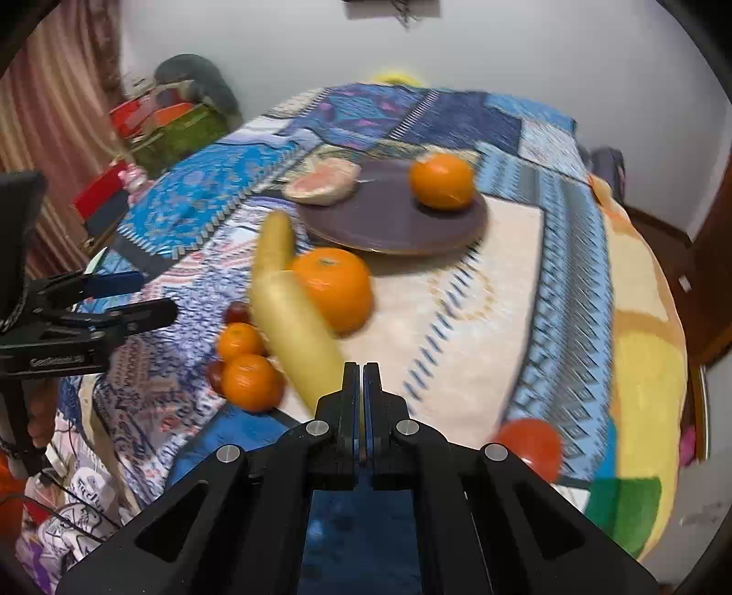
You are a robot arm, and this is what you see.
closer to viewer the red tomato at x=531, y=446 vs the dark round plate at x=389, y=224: red tomato
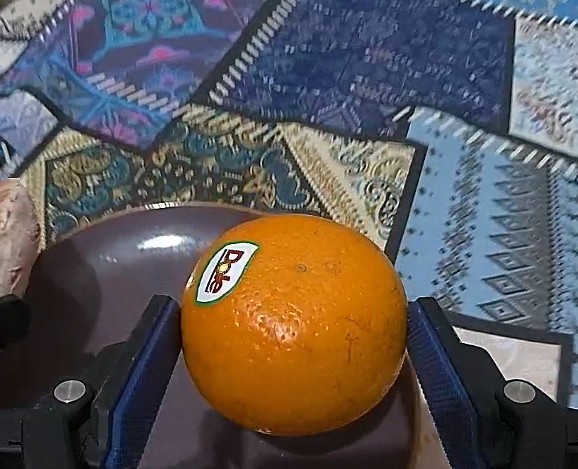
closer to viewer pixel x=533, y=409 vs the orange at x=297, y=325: pixel x=533, y=409
